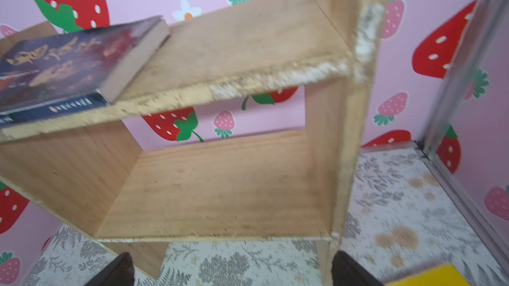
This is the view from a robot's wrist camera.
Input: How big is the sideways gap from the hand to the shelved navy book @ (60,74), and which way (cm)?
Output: 16.0cm to the left
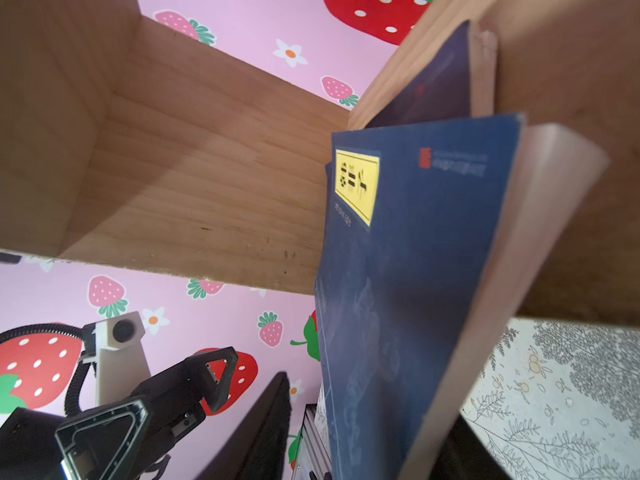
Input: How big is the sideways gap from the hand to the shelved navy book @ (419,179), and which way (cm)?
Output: 2.0cm to the right
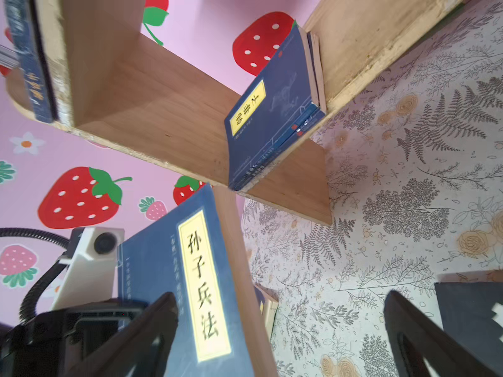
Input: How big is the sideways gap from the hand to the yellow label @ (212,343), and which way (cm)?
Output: 4.4cm to the left
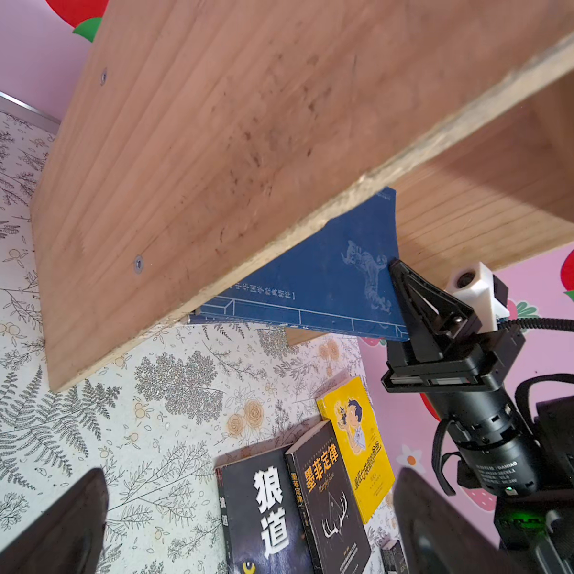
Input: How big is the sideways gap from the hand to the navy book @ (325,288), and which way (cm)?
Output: 4.7cm to the right
